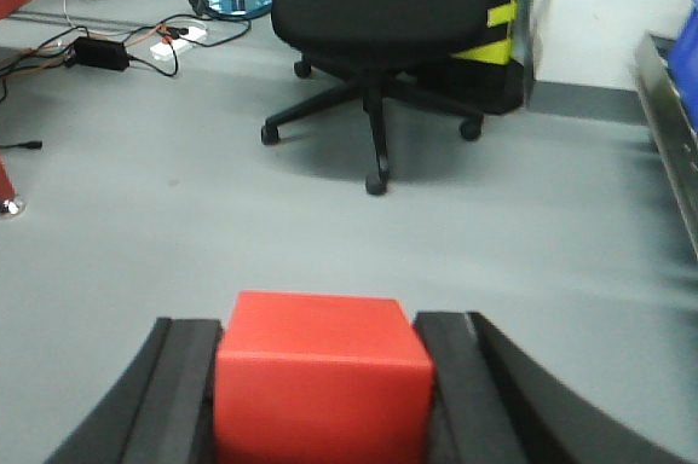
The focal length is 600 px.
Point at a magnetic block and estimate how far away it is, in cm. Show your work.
Location: (323, 378)
Opposite edges: (215, 397), (430, 397)
Size in pixels = 430 - 215 = 215 px
Real size ~ 3.3 cm
Depth = focal length * real size / size in pixels = 600 * 3.3 / 215 = 9.2 cm
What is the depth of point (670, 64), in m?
1.30
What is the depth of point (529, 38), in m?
1.82
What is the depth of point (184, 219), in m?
1.46
